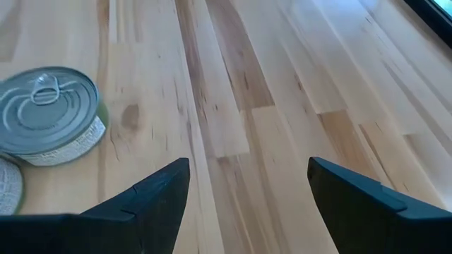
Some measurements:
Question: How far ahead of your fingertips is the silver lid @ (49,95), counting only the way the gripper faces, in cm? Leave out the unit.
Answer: 9.6

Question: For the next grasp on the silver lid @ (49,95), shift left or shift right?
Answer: left

